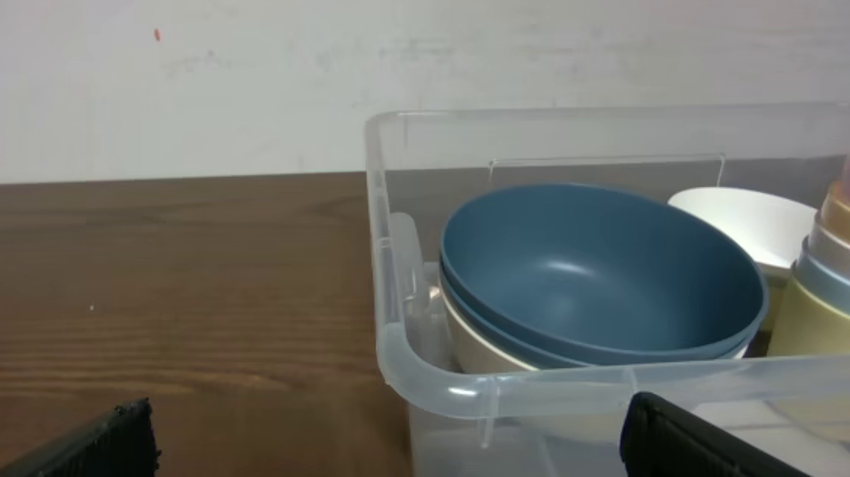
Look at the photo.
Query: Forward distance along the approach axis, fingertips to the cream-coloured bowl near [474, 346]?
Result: About 0.135 m, forward only.
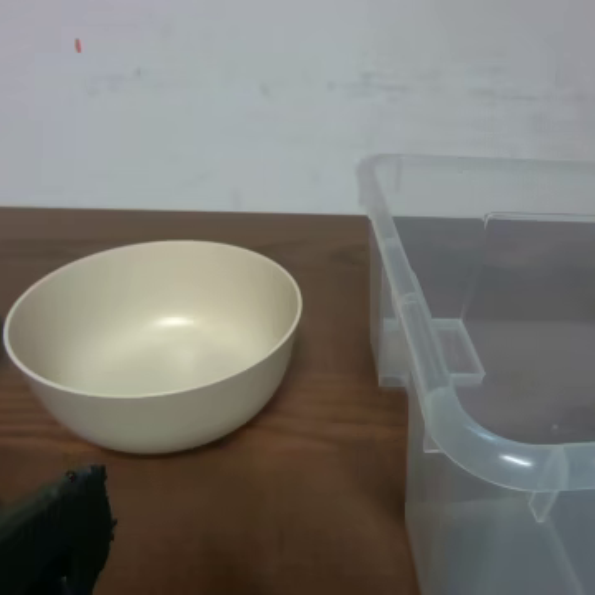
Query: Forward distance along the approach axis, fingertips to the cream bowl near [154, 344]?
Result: About 0.247 m, forward only.
